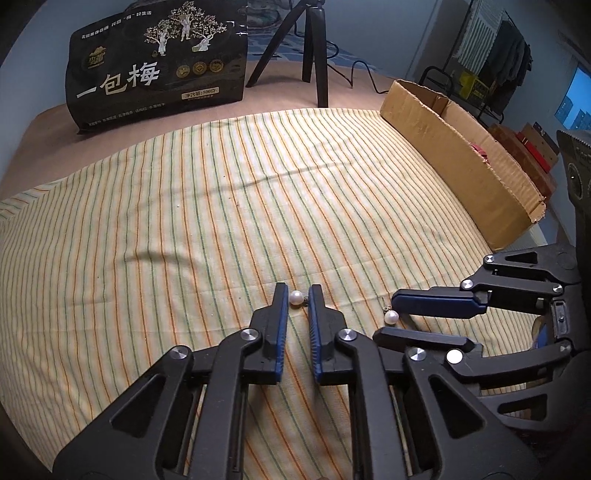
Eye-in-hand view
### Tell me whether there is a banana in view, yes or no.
No, there is no banana in view.

### I need the actual distance from the black snack bag @ column 155, row 63 to the cardboard box @ column 462, row 163, not the on-screen one. Use a full sentence.
Measured in 3D, the distance from the black snack bag @ column 155, row 63 to the cardboard box @ column 462, row 163 is 0.358 m.

### Tell me how far into the scene the cardboard box @ column 462, row 163 sits, measured from the camera. Use a full sentence.
From the lens, the cardboard box @ column 462, row 163 is about 0.189 m away.

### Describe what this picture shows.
A black gripper with blue-edged fingers is at a small pearl-like bead on a striped cloth, with another black arm at a similar bead, and a black bag and an open cardboard box nearby.

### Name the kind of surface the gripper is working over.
a striped cloth

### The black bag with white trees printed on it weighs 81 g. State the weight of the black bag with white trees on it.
81 g

